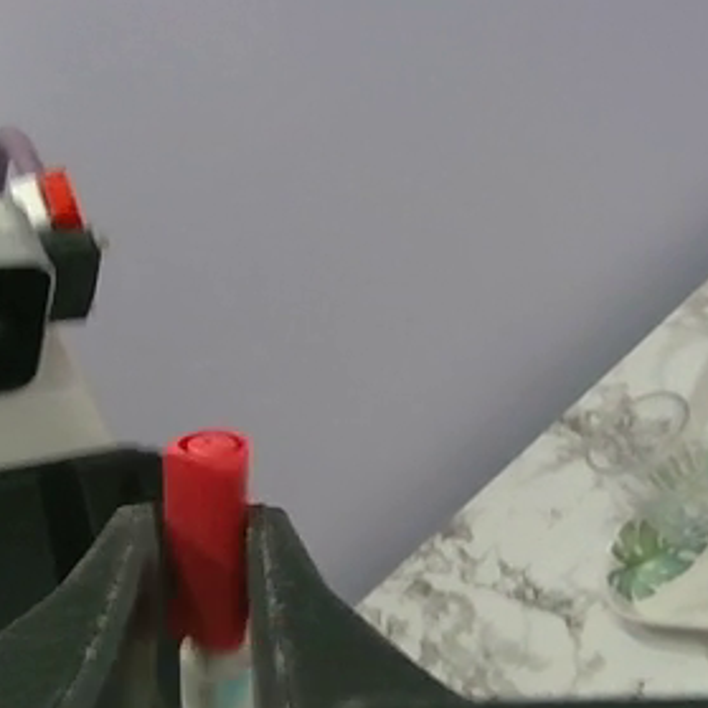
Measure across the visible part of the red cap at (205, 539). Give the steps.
Actual size: about 3.1 cm
Edges: (205, 432), (205, 648)
Size in the image = 648 - 432 = 216 px
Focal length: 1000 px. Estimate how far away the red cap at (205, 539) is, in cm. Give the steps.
Depth = focal length * actual size / size in the image = 1000 * 3.1 / 216 = 14.4 cm
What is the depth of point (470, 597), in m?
0.67
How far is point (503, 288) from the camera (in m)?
0.77
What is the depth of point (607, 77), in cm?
76.1
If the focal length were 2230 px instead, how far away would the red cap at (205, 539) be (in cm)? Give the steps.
Depth = focal length * actual size / size in the image = 2230 * 3.1 / 216 = 32.0 cm
